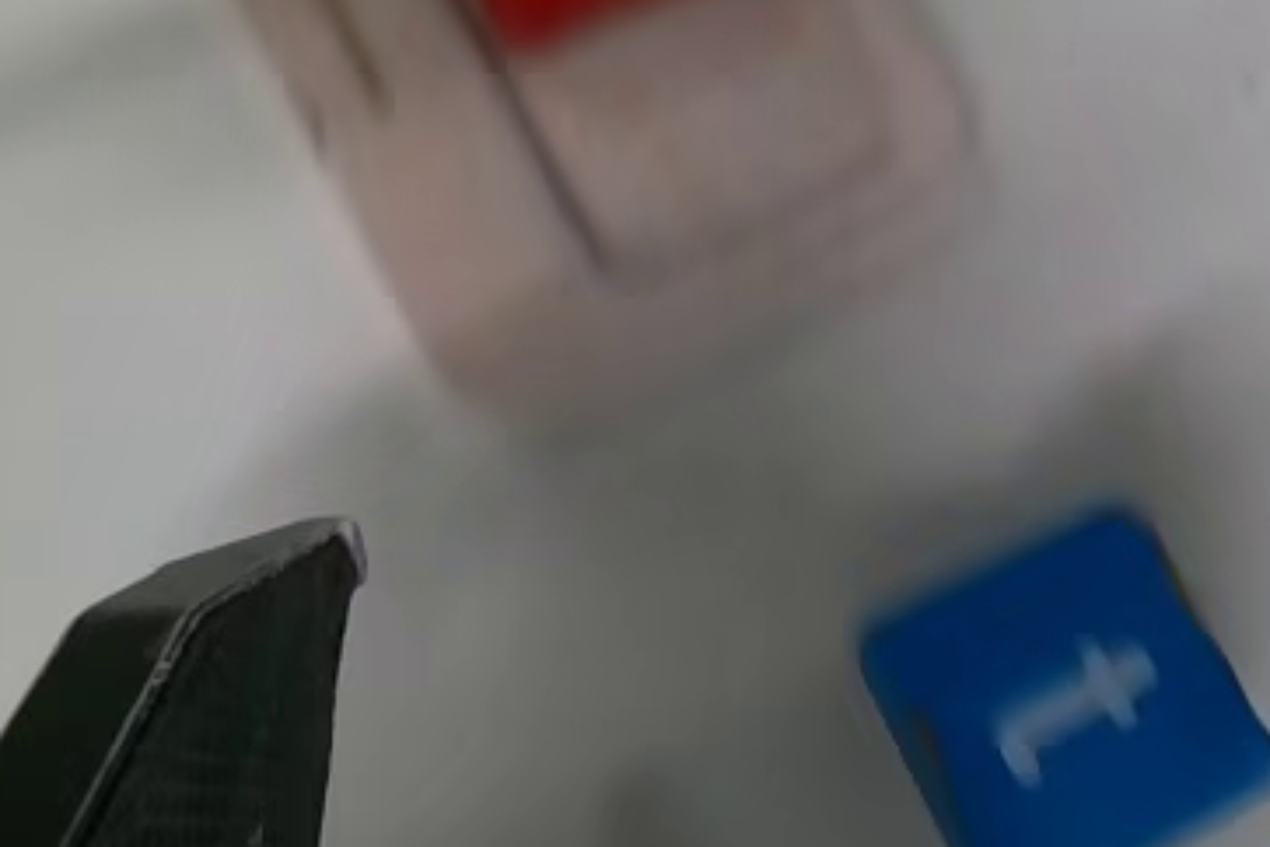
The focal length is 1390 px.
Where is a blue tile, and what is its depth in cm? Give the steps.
Pixel: (1068, 719)
Opposite edges: (923, 790), (1209, 636)
Apparent size = sqrt((1209 - 923)^2 + (790 - 636)^2) = 325 px
Physical size: about 3.1 cm
Depth = focal length * physical size / apparent size = 1390 * 3.1 / 325 = 13.3 cm
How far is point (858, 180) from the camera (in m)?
0.149
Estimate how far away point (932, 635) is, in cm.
13.4
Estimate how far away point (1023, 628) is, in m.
0.132
